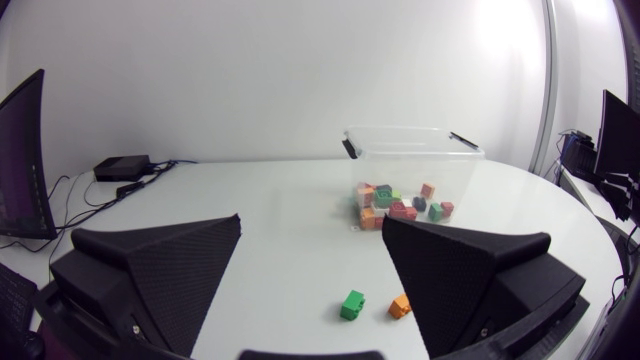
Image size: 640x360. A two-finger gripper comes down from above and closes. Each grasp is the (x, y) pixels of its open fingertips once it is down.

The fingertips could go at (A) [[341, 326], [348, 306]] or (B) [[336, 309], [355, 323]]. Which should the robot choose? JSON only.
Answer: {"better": "B", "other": "finger_hits_object"}

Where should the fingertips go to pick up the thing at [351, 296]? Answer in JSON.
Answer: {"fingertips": [[338, 303], [367, 315]]}

